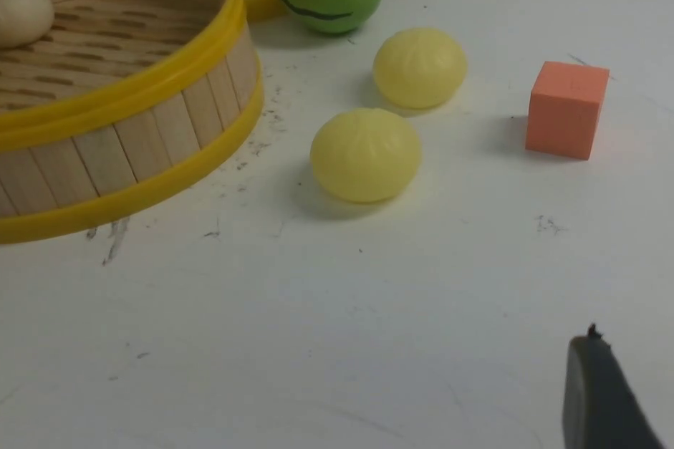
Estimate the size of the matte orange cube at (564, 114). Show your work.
Actual size ~ 4.8 cm
Endpoints: (557, 155), (574, 64)
Size in pixels = sqrt((574 - 557)**2 + (155 - 64)**2) = 93 px
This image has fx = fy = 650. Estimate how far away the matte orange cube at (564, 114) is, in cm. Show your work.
Depth = focal length * actual size / size in pixels = 650 * 4.8 / 93 = 33.5 cm
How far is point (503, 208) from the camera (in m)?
0.317
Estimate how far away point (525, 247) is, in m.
0.297
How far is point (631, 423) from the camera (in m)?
0.083
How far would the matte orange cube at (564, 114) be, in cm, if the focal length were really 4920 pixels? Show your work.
Depth = focal length * actual size / size in pixels = 4920 * 4.8 / 93 = 253.9 cm
